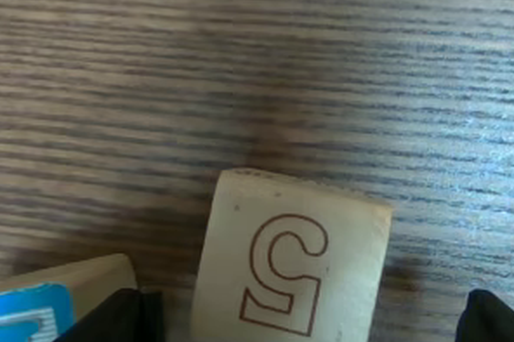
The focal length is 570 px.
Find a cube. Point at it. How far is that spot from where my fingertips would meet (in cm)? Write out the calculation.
Where the fingertips would meet: pixel (284, 322), depth ≈ 9.5 cm
Cube: pixel (297, 233), depth ≈ 9.1 cm
Forward = object depth − fingertip depth = 9.1 − 9.5 = -0.4 cm
Right of the fingertips ≈ 0.2 cm
Down from the fingertips ≈ -1.6 cm
Straight-line distance = √(forward² + right² + down²) = √((-0.4)² + 0.2² + (-1.6)²) = 1.7 cm
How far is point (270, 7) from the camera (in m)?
0.128
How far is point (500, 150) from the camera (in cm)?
12.1
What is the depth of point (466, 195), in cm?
12.1
